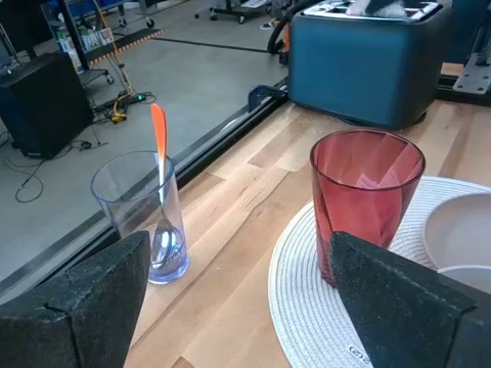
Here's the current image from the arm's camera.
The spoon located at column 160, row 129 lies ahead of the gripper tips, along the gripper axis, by 238 millimetres.
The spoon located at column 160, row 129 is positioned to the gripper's left.
